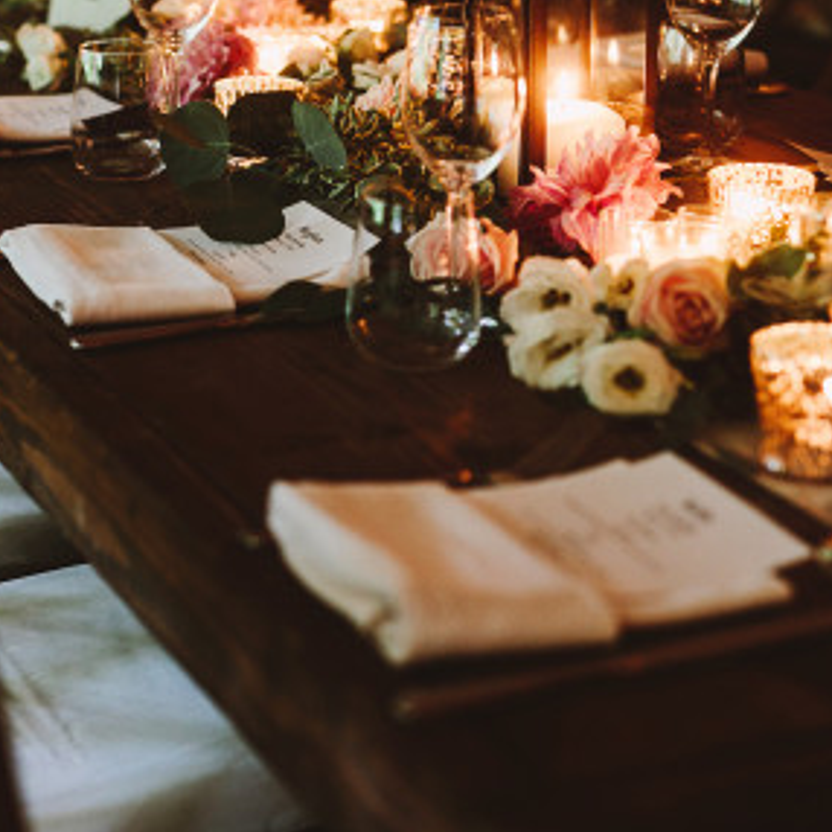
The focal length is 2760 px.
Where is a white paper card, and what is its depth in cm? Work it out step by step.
Location: (650, 536)
Edge pixels: (469, 496), (804, 557)
Apparent size = sqrt((804 - 469)^2 + (557 - 496)^2) = 341 px
Actual size ≈ 17.8 cm
Distance from the camera = focal length * actual size / apparent size = 2760 * 17.8 / 341 = 144.1 cm
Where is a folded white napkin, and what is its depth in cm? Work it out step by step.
Location: (530, 554)
Edge pixels: (286, 560), (804, 554)
Apparent size = sqrt((804 - 286)^2 + (560 - 554)^2) = 518 px
Actual size ≈ 26.4 cm
Distance from the camera = focal length * actual size / apparent size = 2760 * 26.4 / 518 = 140.7 cm
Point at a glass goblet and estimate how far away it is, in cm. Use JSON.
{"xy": [708, 33], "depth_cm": 205.7}
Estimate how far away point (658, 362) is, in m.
1.58
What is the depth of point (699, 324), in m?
1.62
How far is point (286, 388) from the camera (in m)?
1.65
